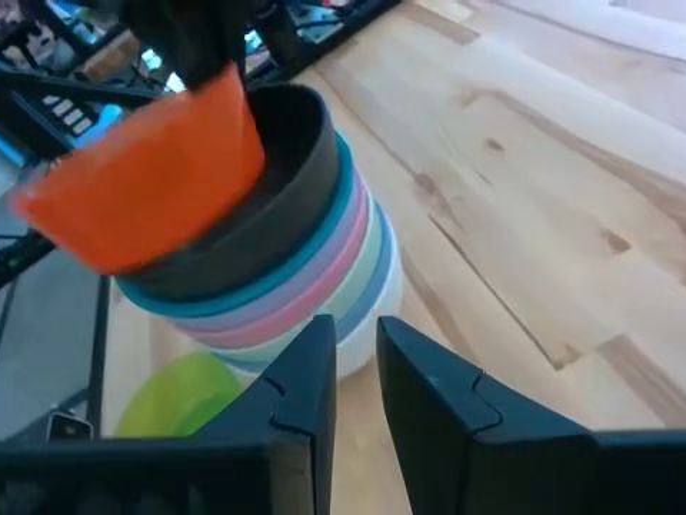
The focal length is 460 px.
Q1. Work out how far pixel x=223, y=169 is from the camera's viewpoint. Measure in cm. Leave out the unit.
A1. 20.6

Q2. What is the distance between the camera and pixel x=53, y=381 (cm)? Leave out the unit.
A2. 199.4

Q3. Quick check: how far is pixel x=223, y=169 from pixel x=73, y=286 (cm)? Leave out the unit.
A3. 263.9

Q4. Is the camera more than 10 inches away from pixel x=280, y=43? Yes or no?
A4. yes

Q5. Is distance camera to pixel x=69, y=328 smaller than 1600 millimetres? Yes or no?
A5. no

